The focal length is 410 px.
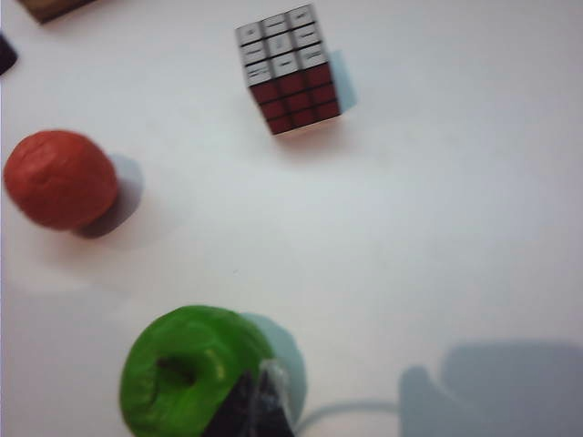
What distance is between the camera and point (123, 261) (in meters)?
0.31

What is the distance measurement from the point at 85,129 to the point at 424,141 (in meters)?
0.29

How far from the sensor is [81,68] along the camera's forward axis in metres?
0.41

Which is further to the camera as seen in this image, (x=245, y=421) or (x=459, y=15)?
(x=459, y=15)

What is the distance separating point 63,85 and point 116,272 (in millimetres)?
214

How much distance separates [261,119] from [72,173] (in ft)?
0.47

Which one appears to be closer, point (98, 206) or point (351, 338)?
point (351, 338)

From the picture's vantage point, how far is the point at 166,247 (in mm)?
306

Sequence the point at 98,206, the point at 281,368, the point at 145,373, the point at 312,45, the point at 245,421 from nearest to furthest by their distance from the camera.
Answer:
the point at 245,421 < the point at 145,373 < the point at 281,368 < the point at 312,45 < the point at 98,206

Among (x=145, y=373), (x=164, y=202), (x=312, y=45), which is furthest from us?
(x=164, y=202)

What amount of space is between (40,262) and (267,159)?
0.640ft

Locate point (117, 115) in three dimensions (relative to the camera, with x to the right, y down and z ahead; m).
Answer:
(-0.159, -0.091, 0.370)

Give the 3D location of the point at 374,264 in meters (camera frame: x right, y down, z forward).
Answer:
(0.050, 0.030, 0.266)

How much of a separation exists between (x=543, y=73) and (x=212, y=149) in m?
0.25

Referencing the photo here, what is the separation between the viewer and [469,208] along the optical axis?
26.7cm

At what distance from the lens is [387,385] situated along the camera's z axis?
237 millimetres

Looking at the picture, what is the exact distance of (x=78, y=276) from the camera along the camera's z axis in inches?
12.32

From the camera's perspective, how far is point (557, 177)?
262 millimetres

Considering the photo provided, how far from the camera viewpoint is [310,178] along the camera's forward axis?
0.30 meters

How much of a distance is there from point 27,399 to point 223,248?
0.17m

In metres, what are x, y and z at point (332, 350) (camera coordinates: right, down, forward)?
(0.022, 0.081, 0.251)

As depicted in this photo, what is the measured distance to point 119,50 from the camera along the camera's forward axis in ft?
1.32

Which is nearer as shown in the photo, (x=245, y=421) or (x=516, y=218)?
(x=245, y=421)
